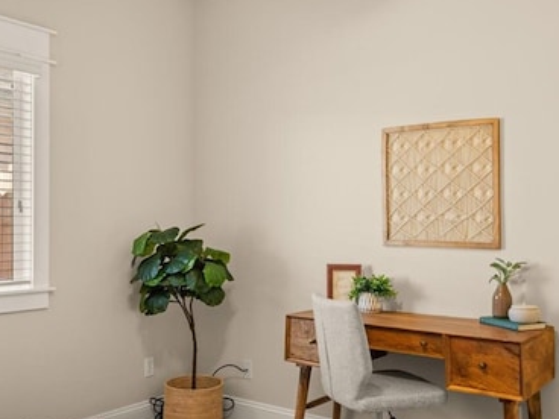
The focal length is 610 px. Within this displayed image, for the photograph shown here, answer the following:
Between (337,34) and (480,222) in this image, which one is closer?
(480,222)

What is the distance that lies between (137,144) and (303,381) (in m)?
1.84

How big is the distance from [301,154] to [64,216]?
1.42 m

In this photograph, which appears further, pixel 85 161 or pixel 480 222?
pixel 85 161

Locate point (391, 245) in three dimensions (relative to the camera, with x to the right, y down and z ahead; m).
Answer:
(0.61, 0.20, 3.29)

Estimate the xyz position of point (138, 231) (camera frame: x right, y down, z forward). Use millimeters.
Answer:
(-883, 144, 3913)

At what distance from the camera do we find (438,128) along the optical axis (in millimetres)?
3126

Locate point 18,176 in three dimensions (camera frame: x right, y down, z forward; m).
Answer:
(-1.39, -0.17, 3.39)

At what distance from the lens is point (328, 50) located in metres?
3.62

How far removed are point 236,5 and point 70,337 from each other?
92.0 inches

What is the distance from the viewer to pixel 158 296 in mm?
3644

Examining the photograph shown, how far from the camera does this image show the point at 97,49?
374 cm

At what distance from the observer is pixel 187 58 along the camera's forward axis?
14.0ft

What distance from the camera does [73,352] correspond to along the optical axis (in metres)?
3.54

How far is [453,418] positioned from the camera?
119 inches

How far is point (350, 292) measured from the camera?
3.29 meters

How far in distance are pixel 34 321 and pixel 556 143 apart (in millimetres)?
2844

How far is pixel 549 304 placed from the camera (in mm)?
2756

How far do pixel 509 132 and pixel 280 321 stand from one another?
179cm

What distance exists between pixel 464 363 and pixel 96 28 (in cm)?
282
